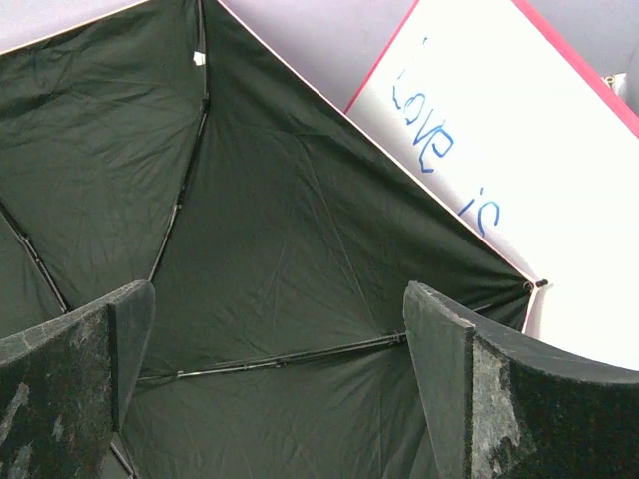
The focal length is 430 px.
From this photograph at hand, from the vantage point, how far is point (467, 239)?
0.30 metres

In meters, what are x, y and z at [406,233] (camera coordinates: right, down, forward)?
(0.066, -0.005, 0.335)

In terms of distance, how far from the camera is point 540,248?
0.28 metres

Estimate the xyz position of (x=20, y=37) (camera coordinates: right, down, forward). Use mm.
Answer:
(-355, -240, 487)

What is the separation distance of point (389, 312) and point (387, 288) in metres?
0.02

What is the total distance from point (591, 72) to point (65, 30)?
530 mm

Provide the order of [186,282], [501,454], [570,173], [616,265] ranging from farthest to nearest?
[186,282] → [570,173] → [616,265] → [501,454]

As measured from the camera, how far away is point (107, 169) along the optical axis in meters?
0.53

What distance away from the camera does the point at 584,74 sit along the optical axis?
26.3 centimetres

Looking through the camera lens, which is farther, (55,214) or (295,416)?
(55,214)

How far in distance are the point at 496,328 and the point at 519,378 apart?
0.081 ft

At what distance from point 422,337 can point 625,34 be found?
21.98 inches

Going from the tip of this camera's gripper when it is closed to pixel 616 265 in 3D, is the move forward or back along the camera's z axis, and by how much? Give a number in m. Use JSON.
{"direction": "forward", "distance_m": 0.089}

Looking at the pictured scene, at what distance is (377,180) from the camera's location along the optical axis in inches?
13.39

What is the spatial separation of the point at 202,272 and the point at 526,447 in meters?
0.47

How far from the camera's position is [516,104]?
30.4 centimetres

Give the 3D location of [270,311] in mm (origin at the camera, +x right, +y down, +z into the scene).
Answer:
(-56, 81, 484)

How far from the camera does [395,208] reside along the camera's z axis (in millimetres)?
336

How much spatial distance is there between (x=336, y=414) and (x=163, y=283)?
0.842 feet

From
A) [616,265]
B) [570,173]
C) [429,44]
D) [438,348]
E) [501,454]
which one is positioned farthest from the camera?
[429,44]

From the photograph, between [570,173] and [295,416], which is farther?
[295,416]

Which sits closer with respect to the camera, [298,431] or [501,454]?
[501,454]

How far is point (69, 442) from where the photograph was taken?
0.09m

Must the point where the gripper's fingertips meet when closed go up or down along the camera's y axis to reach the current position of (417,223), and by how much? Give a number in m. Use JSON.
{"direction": "up", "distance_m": 0.030}

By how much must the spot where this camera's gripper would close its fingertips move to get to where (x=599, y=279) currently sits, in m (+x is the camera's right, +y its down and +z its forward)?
(0.167, 0.004, 0.095)

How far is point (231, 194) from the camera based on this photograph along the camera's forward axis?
0.50 metres

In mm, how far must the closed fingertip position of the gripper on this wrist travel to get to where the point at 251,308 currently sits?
355
